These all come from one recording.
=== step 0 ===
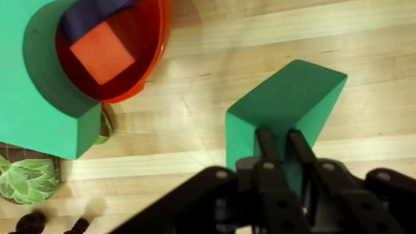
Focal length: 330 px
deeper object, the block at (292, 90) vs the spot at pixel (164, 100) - the spot at pixel (164, 100)
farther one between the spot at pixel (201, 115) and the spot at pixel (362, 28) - the spot at pixel (201, 115)
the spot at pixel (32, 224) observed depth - 42.5cm
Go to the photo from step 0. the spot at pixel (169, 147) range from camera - 36.8cm
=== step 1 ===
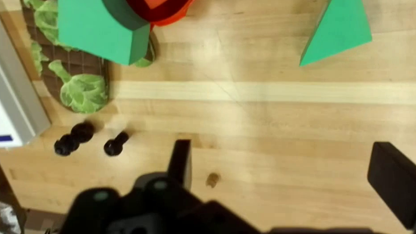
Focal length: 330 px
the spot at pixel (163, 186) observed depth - 11.3cm
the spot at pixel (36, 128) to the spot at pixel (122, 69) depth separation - 7.2cm
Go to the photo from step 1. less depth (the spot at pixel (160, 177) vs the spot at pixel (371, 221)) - the spot at pixel (160, 177)
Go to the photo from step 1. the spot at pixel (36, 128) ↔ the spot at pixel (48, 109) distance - 3.5cm
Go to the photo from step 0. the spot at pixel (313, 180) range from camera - 12.7cm
